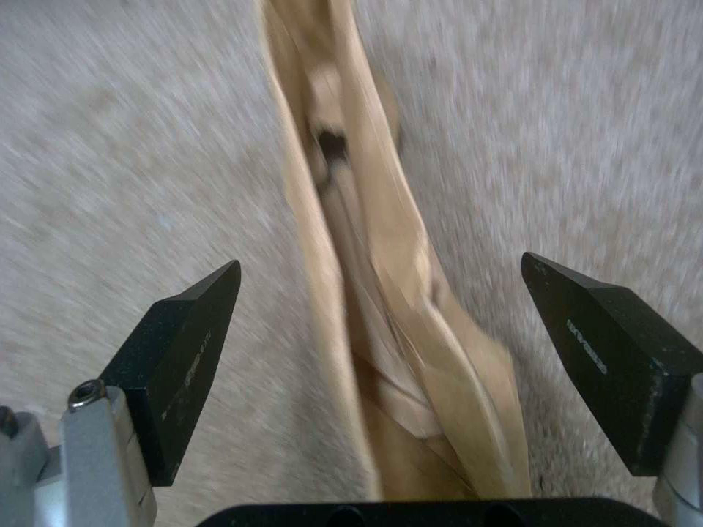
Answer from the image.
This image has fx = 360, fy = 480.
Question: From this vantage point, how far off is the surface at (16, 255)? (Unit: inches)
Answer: roughly 7.8 in

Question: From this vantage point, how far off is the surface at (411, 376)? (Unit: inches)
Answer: roughly 6.1 in

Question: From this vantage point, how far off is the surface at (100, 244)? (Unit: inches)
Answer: roughly 7.7 in

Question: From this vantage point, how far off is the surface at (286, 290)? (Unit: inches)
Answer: roughly 7.2 in

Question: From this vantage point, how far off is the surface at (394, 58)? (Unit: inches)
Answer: roughly 8.9 in

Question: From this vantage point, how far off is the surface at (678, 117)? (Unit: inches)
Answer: roughly 8.1 in

